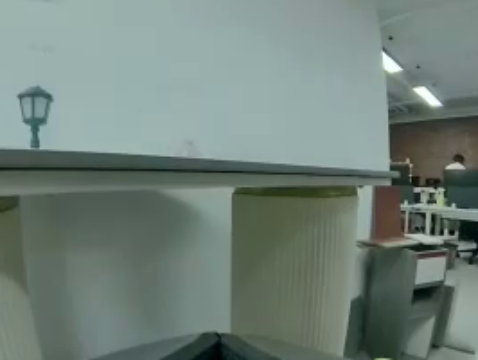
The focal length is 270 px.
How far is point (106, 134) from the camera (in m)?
0.651
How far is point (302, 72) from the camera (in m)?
1.061
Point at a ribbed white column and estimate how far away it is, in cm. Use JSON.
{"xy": [293, 240], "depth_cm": 47.9}
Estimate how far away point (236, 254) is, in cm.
56.4
